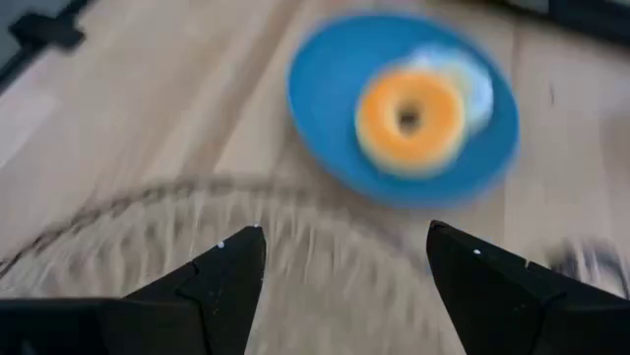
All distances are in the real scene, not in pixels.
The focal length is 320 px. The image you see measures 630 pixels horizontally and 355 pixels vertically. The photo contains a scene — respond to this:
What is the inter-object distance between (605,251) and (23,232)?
38.2 centimetres

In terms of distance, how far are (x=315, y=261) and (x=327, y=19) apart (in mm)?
238

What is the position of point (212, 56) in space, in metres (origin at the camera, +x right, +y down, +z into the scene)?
(-0.092, -0.107, 0.278)

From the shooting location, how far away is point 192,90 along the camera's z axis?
261mm

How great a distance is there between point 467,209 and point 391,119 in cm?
9.4

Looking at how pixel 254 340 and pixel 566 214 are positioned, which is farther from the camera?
pixel 566 214

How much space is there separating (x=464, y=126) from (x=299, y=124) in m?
0.119

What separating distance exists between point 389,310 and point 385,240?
0.045 m

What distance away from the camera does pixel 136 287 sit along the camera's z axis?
0.192m

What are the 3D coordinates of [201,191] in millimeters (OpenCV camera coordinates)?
(-80, 9, 222)

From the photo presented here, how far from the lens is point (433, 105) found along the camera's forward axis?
227 millimetres

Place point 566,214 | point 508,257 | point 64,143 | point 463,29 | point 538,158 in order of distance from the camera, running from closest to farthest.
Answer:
1. point 508,257
2. point 64,143
3. point 566,214
4. point 538,158
5. point 463,29

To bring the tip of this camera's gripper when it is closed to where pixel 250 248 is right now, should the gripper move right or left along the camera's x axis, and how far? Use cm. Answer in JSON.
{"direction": "left", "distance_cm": 2.8}

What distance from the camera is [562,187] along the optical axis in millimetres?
265

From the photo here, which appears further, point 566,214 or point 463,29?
point 463,29

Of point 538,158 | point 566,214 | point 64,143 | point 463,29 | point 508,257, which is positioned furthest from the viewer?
point 463,29

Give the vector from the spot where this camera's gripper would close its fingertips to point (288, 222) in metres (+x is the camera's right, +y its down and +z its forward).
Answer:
(-0.030, 0.011, 0.111)

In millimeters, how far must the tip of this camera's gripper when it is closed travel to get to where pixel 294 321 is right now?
112

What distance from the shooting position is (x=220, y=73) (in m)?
0.271

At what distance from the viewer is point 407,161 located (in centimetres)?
22.2

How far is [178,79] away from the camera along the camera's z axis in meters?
0.264

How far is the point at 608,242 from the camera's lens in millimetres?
250

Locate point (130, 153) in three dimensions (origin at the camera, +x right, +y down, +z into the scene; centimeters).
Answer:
(-13.6, -1.9, 23.2)

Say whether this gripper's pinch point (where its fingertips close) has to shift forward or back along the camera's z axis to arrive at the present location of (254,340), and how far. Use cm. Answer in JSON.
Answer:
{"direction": "forward", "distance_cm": 7.8}

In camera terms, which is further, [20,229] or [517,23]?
[517,23]

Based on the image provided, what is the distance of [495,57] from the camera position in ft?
1.056

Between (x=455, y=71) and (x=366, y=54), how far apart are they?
0.076 meters
